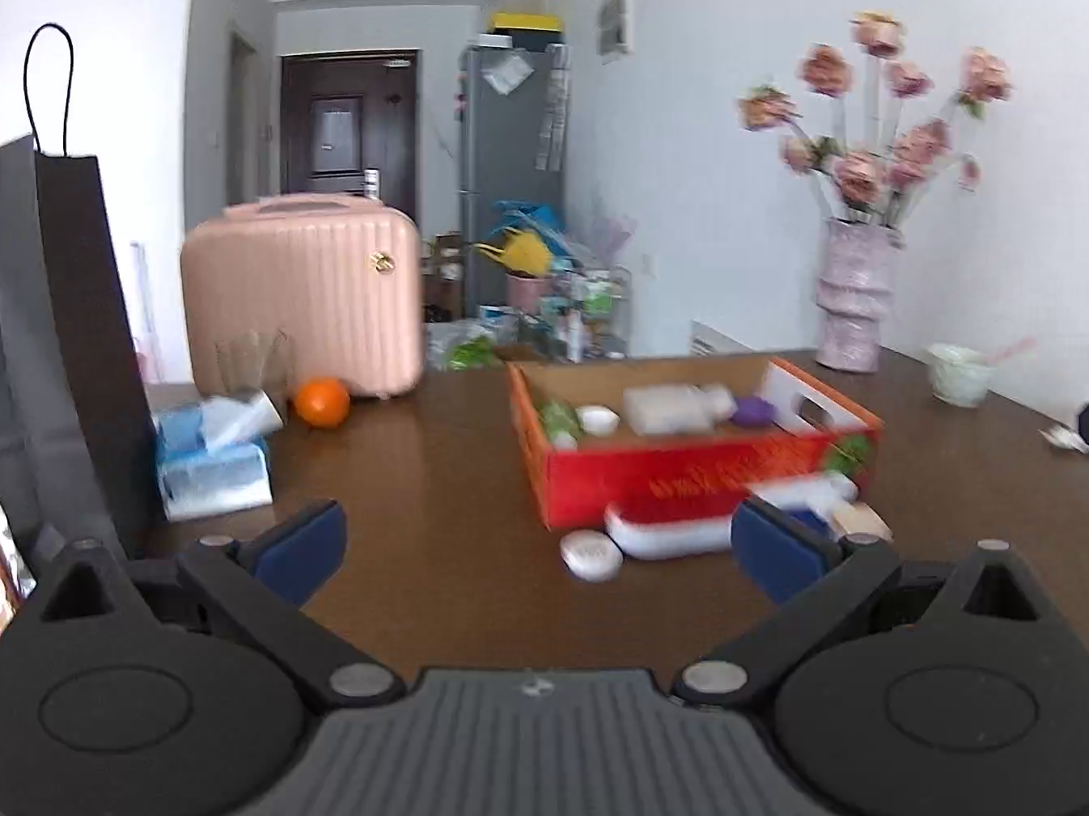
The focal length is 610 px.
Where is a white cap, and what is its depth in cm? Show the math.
Location: (591, 554)
Endpoints: (562, 556), (622, 556)
Apparent size = 622 - 562 = 60 px
True size ≈ 4.4 cm
Distance from the camera = focal length × true size / apparent size = 610 × 4.4 / 60 = 44.7 cm
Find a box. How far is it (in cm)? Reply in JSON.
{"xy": [654, 477], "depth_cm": 47.2}
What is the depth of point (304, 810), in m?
0.038
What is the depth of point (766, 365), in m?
0.714
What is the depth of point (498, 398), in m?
0.763
